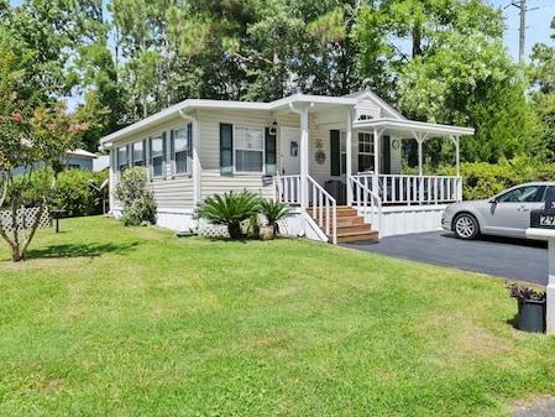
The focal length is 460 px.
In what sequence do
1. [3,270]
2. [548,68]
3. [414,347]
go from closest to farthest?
[414,347] → [3,270] → [548,68]

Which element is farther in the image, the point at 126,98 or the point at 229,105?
the point at 126,98

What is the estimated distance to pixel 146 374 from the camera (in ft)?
11.5

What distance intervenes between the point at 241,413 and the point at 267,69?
21514 mm

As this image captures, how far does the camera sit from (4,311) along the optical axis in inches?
204

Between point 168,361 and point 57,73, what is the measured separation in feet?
101

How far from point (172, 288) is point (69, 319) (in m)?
1.40

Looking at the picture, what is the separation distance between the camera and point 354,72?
23685mm

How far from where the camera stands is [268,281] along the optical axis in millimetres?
6263

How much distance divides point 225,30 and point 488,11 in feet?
40.7

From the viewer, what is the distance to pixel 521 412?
2.88 meters

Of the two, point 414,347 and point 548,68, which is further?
point 548,68

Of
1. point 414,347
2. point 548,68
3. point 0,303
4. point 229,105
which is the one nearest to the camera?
point 414,347

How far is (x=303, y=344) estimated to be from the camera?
3.99 meters

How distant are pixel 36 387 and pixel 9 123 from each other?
5.63 metres

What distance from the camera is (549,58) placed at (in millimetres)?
29137

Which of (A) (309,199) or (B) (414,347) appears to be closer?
(B) (414,347)

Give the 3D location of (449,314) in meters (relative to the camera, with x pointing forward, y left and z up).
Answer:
(4.70, -1.81, -1.12)

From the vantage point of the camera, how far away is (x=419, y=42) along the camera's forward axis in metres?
20.1

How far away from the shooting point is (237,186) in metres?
12.3

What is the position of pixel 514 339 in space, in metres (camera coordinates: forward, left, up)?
(3.95, -2.12, -1.17)

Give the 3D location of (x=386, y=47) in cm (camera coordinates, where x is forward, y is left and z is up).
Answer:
(2030, -497, 732)

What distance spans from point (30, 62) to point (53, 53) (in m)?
2.28
